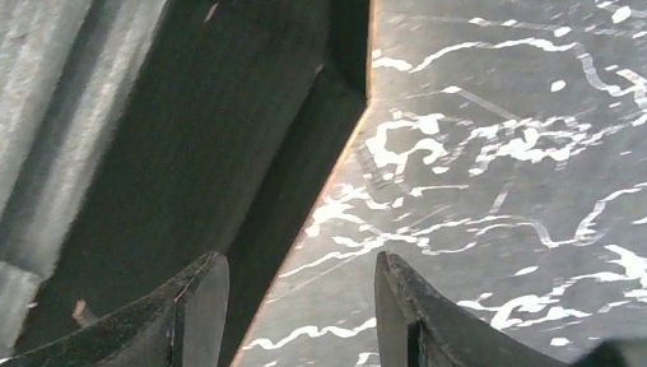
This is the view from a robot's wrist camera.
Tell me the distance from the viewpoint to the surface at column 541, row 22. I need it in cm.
27.0 centimeters.

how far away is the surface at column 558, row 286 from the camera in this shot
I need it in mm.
319 millimeters.

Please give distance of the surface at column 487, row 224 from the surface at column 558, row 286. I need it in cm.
6.8 centimeters.

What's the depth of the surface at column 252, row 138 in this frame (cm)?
16.9 centimeters.

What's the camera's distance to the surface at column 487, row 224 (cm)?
29.3 centimeters.

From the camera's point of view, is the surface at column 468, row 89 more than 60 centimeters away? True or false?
False.

